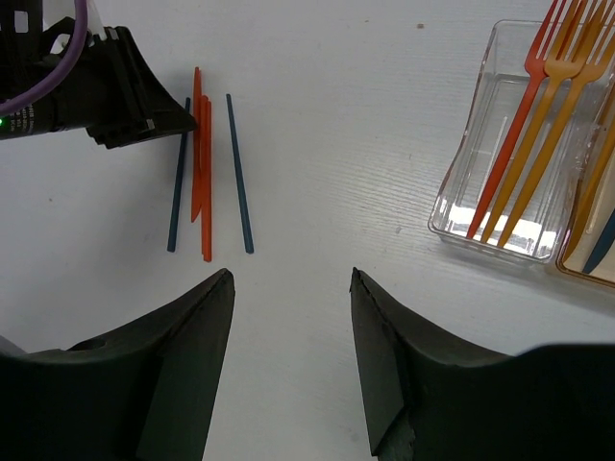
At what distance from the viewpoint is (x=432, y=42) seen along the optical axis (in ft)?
1.141

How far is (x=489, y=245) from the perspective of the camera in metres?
0.300

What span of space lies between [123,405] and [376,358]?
0.059 metres

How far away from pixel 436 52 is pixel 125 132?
0.300 m

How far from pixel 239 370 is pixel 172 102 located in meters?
0.288

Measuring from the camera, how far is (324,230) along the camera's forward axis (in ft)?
1.195

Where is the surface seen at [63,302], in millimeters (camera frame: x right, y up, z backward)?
(-323, -87, -494)

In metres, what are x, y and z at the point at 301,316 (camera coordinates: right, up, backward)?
(-0.006, -0.077, -0.361)

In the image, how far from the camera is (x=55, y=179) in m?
0.536

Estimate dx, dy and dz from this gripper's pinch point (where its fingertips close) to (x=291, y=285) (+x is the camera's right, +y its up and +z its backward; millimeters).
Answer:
(-9, -32, -220)

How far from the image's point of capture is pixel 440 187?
326mm

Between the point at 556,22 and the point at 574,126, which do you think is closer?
the point at 556,22

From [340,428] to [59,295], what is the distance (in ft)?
1.346

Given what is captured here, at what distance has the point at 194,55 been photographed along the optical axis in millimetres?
463

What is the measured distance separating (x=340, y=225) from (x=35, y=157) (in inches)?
19.67

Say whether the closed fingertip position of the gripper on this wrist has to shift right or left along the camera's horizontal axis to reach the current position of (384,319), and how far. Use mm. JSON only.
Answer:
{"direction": "right", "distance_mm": 25}

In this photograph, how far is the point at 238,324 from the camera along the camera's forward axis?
0.386m

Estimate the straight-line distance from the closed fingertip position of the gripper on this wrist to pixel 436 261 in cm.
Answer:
20.6

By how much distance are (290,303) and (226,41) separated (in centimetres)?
31.9

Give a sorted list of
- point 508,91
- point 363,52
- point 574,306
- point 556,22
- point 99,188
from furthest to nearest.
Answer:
point 99,188 → point 363,52 → point 508,91 → point 574,306 → point 556,22

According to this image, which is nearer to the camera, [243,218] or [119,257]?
[243,218]

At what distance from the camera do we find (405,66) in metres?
0.355

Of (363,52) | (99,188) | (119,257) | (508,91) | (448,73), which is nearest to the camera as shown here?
(508,91)

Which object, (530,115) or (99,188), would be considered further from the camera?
(99,188)

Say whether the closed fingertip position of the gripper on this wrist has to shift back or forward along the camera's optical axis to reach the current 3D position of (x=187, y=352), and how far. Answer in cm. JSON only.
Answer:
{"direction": "back", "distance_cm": 5.7}

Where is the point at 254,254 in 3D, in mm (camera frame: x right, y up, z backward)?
(-55, -18, -391)

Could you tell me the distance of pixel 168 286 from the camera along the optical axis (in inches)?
16.86
